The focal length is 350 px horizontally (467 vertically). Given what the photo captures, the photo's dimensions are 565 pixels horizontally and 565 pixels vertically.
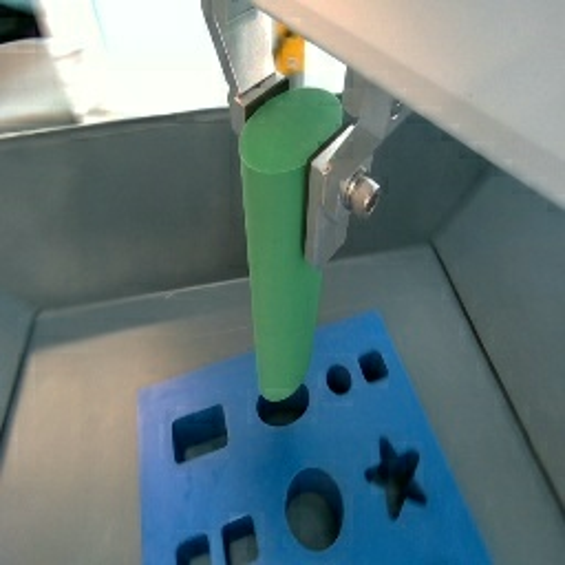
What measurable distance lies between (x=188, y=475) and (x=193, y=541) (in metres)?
0.034

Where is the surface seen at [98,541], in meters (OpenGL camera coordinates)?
(-0.148, -0.162, -0.283)

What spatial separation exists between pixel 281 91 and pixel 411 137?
28.7cm

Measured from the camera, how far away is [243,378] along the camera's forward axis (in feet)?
0.992

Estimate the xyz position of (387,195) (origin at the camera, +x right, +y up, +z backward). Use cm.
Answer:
(13.1, 7.7, -40.4)

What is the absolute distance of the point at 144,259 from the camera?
1.274 feet

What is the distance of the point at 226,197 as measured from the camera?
0.375m

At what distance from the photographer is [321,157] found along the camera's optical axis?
117 millimetres

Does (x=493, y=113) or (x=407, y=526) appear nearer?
(x=493, y=113)

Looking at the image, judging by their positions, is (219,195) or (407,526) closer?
(407,526)

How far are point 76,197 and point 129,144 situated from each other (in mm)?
70

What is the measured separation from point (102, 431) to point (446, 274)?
406mm

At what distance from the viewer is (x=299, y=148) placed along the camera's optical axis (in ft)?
0.395

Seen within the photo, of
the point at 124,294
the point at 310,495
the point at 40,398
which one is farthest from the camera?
the point at 124,294

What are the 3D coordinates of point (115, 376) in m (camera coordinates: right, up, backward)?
(-0.167, -0.074, -0.357)

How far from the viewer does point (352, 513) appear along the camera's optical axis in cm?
24.9

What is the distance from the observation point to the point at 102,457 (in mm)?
316

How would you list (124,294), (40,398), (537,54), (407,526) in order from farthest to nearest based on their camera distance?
(124,294) → (40,398) → (407,526) → (537,54)

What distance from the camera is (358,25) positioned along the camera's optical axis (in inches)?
3.09

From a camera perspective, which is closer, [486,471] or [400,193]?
[486,471]

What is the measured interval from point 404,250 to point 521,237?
125 mm

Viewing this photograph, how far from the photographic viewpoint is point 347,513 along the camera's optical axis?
24.9 centimetres

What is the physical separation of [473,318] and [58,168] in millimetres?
448
